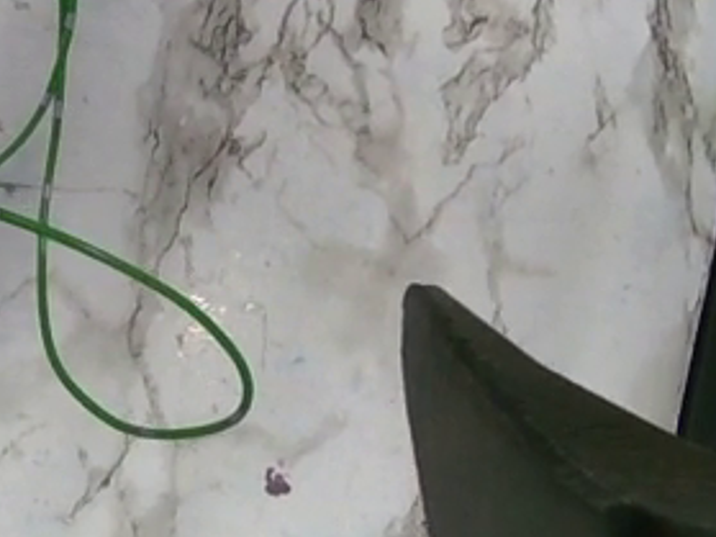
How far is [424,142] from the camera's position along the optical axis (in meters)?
0.35

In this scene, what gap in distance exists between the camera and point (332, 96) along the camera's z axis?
1.093ft

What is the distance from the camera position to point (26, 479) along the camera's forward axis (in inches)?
11.11

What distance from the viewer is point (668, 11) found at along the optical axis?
1.307ft

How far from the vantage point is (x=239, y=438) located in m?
0.31

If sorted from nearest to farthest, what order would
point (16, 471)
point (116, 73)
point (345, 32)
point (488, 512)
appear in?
point (488, 512)
point (16, 471)
point (116, 73)
point (345, 32)

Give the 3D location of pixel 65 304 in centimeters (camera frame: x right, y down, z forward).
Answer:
(-8.6, 1.1, 29.0)

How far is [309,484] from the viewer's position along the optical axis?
12.56 inches

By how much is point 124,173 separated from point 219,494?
0.10 meters

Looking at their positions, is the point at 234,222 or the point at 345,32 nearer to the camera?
the point at 234,222

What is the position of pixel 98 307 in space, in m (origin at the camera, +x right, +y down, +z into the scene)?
(-0.077, 0.011, 0.295)

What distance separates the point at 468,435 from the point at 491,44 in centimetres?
27.2

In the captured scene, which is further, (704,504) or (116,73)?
(116,73)

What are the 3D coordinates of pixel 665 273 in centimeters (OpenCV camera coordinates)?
(11.2, 0.1, 38.6)

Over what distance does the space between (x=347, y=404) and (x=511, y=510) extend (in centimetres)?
23.2

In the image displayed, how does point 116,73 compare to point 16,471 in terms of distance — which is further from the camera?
point 116,73

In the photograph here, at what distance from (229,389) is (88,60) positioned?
4.32 inches

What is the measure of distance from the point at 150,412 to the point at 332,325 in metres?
0.07

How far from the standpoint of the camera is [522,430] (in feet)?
0.31

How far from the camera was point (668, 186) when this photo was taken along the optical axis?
390 mm

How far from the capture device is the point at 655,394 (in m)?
0.38

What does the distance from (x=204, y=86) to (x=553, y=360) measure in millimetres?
153

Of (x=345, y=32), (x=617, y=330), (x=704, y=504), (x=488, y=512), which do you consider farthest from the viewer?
(x=617, y=330)
